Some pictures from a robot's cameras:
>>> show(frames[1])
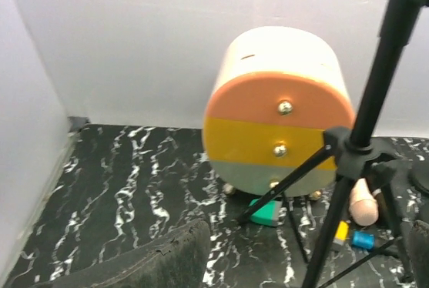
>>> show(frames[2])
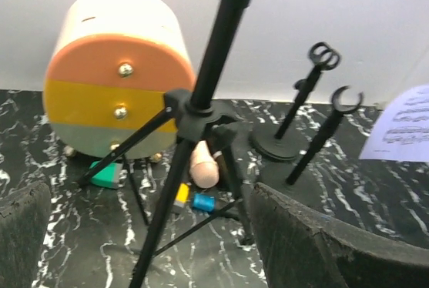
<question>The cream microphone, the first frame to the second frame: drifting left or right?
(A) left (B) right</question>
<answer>A</answer>
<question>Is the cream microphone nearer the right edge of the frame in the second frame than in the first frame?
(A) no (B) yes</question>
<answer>A</answer>
